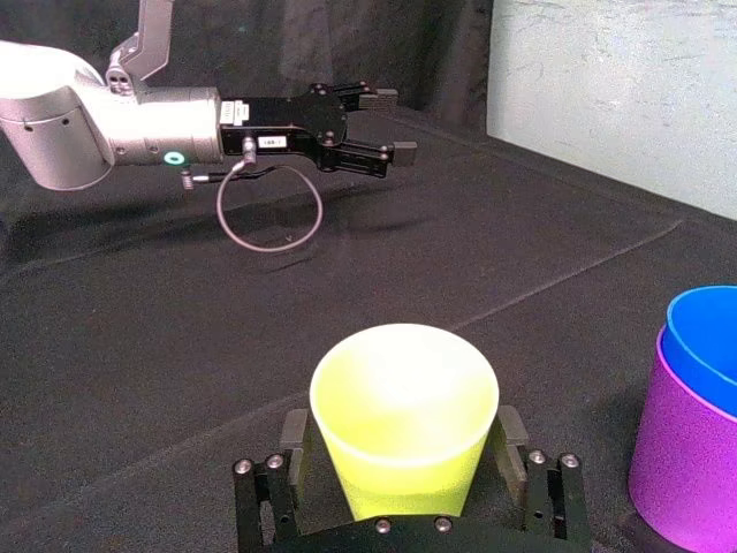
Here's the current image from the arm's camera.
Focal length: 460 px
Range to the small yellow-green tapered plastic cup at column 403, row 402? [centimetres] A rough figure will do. 19 cm from the camera.
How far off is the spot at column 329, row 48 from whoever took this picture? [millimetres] Depth: 752 mm.
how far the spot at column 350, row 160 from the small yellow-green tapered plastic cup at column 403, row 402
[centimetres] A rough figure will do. roughly 22 cm
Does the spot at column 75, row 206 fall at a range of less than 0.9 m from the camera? Yes
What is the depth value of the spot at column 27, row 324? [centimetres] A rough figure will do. Close to 33 cm.
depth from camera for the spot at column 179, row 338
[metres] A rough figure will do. Approximately 0.31 m.
